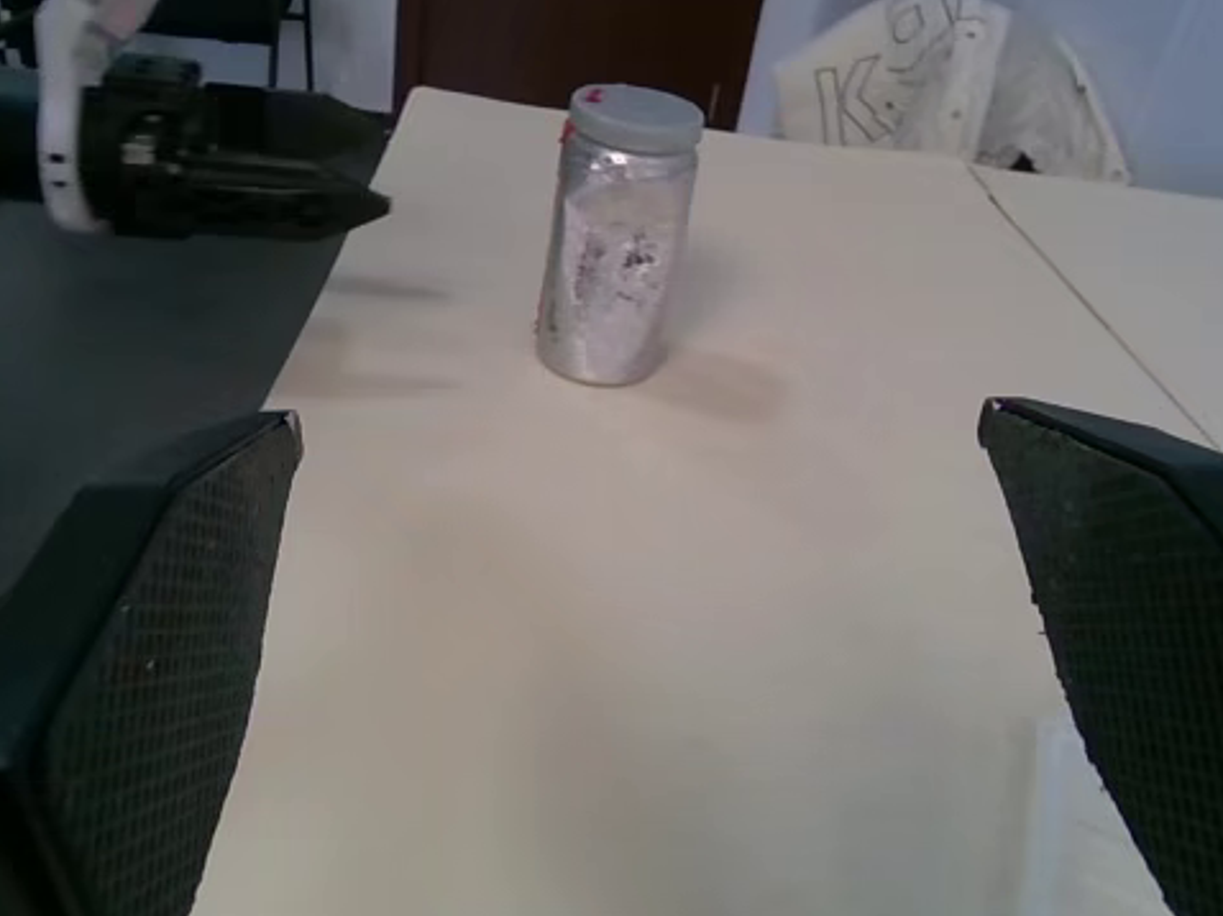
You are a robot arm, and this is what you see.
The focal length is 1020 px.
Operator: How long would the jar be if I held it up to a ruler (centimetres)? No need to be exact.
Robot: 12 cm.
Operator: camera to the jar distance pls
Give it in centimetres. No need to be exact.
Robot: 38 cm.
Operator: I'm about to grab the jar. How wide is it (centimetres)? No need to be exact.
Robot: 5 cm.
